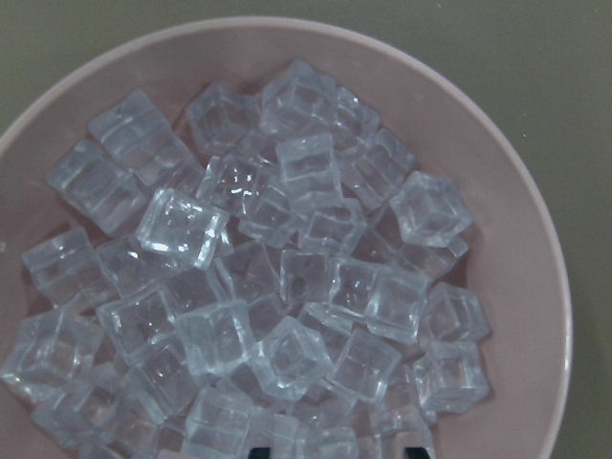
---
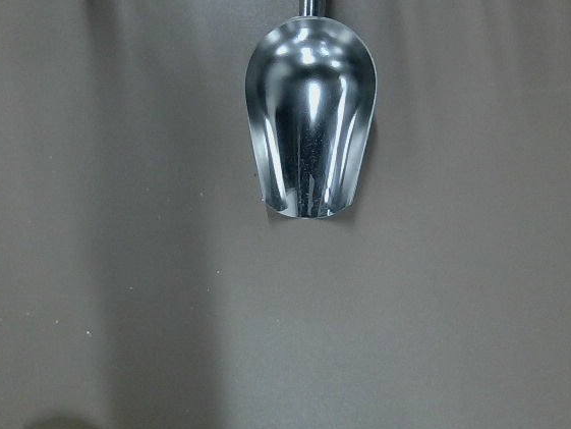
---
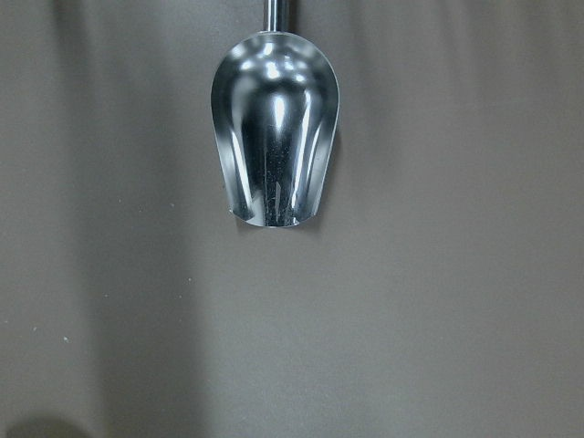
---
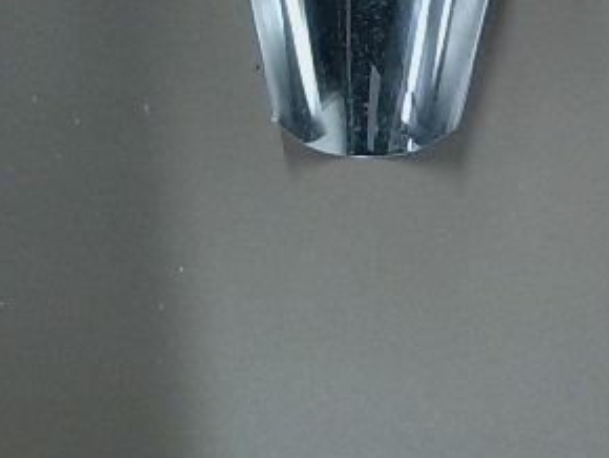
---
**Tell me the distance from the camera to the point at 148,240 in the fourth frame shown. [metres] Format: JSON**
{"estimate_m": 0.379}

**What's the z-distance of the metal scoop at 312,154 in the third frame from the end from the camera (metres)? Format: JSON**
{"estimate_m": 0.348}

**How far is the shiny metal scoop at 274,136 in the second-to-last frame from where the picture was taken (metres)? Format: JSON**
{"estimate_m": 0.319}

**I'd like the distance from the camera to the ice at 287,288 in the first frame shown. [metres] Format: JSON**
{"estimate_m": 0.189}

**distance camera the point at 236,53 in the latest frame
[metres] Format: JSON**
{"estimate_m": 0.372}

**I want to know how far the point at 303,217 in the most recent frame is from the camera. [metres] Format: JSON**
{"estimate_m": 0.375}

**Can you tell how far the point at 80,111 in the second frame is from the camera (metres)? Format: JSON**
{"estimate_m": 0.381}

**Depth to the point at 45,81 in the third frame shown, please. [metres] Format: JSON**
{"estimate_m": 0.345}

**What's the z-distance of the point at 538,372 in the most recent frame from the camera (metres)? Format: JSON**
{"estimate_m": 0.376}

